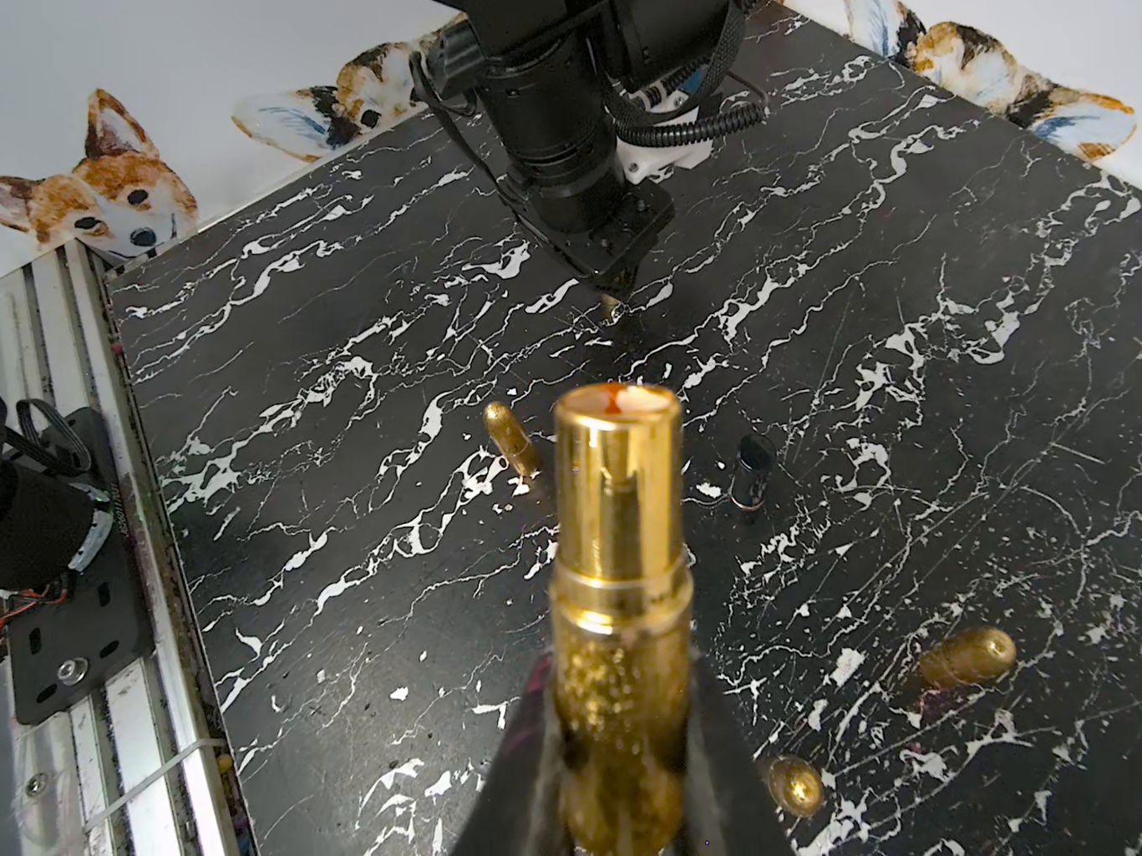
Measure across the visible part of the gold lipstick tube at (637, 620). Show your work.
True size ≈ 1.8 cm
Opposite edges: (552, 620), (689, 620)
Size in the image = 689 - 552 = 137 px
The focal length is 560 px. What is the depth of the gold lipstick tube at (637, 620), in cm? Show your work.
Distance = focal length × true size / size in the image = 560 × 1.8 / 137 = 7.4 cm
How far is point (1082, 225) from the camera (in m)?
0.424
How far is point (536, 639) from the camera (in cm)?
31.7
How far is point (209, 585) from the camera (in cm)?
35.2
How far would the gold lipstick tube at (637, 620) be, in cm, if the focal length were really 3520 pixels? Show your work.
Distance = focal length × true size / size in the image = 3520 × 1.8 / 137 = 46.2 cm
